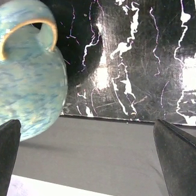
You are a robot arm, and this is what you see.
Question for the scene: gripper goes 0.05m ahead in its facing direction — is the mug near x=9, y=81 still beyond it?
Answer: No
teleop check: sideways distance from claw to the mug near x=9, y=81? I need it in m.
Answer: 0.054 to the left
